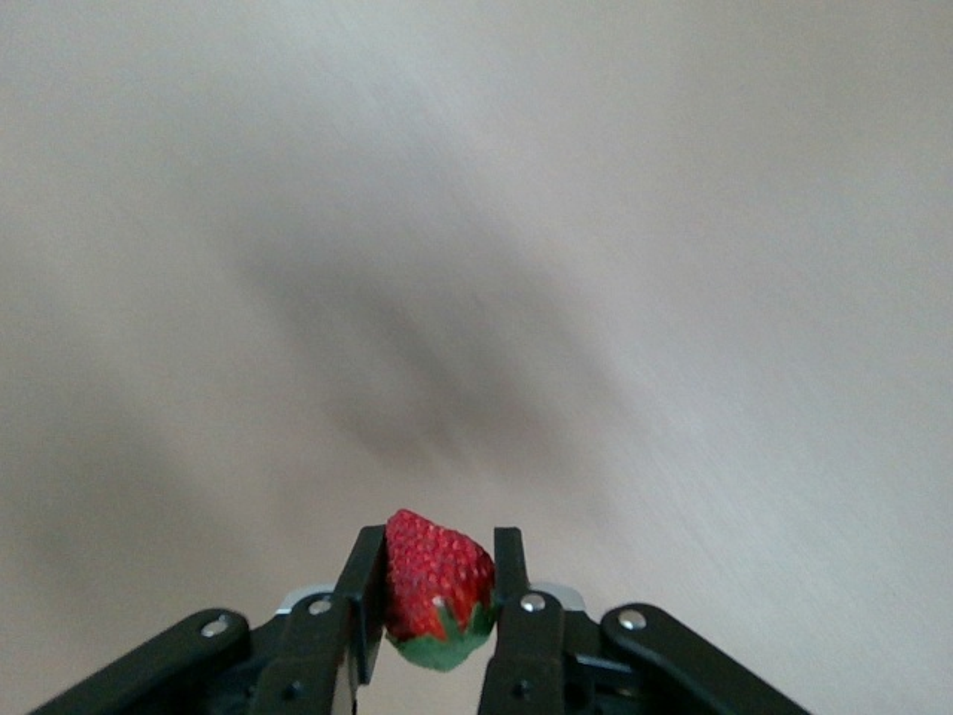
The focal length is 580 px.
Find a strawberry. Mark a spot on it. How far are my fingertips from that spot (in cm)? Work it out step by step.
Where the fingertips would meet: at (442, 569), depth ≈ 16.4 cm
Strawberry: at (441, 574), depth ≈ 13.5 cm
Forward = object depth - fingertip depth = 13.5 - 16.4 = -2.9 cm
Right of the fingertips ≈ 0.2 cm
Down from the fingertips ≈ -0.9 cm
Distance = √(forward² + right² + down²) = √((-2.9)² + 0.2² + (-0.9)²) = 3.0 cm
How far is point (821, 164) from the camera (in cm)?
21.4
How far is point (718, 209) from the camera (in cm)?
22.0
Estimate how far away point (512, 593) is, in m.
0.125
